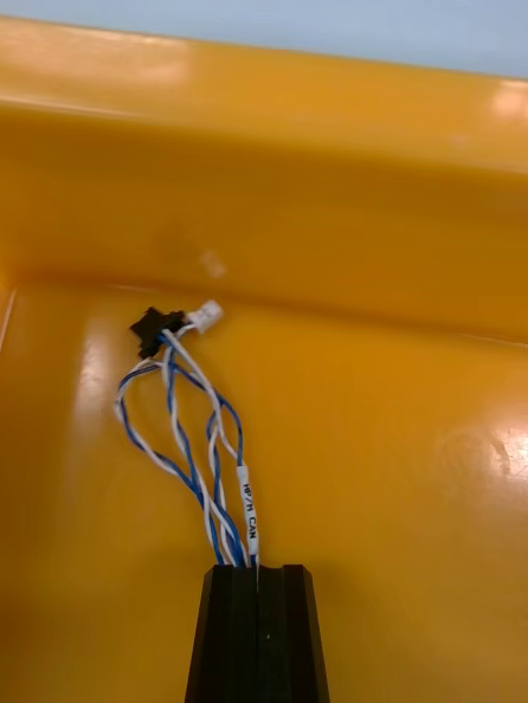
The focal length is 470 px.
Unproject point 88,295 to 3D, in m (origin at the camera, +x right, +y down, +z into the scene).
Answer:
(-0.048, -0.015, 0.127)

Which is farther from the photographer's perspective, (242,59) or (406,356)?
(406,356)

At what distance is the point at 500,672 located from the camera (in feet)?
0.357

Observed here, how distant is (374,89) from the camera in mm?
64

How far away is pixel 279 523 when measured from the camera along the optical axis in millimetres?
116

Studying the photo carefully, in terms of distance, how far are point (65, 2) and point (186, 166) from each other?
0.410 feet

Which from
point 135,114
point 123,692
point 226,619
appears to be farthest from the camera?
point 123,692

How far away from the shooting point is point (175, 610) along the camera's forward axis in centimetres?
11.2

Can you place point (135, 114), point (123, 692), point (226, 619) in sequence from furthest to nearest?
point (123, 692)
point (226, 619)
point (135, 114)

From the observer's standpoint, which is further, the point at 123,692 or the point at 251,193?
the point at 123,692

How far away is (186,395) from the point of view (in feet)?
0.400

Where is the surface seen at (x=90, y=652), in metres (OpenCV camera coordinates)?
(-0.042, 0.072, 0.111)

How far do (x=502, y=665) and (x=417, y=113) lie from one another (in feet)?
0.398

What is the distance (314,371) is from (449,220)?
0.057m

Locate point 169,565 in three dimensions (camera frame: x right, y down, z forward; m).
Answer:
(-0.023, 0.053, 0.114)

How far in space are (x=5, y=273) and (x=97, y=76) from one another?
0.075 meters

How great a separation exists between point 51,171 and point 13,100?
0.014 m

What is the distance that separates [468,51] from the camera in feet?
0.474

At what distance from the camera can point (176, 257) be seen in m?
0.105

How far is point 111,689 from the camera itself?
0.109 m

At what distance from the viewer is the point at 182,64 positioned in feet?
0.216

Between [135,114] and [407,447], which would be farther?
[407,447]

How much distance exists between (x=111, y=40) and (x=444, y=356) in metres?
0.101
